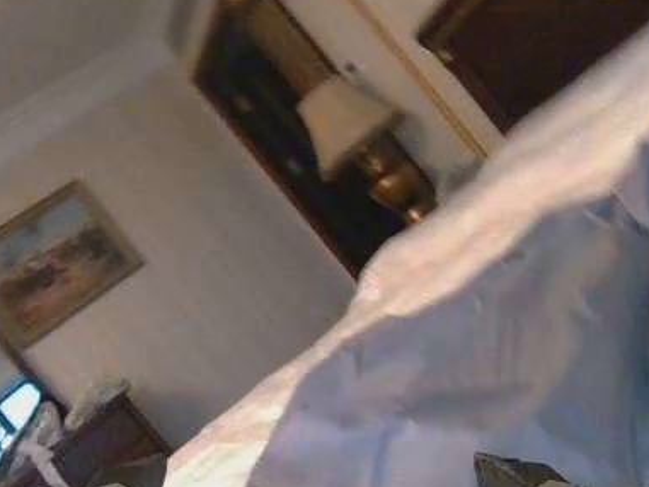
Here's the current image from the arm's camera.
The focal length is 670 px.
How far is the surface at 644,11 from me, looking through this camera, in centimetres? 201.9cm
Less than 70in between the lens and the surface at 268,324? no
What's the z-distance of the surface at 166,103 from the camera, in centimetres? 419.0cm
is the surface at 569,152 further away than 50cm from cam yes
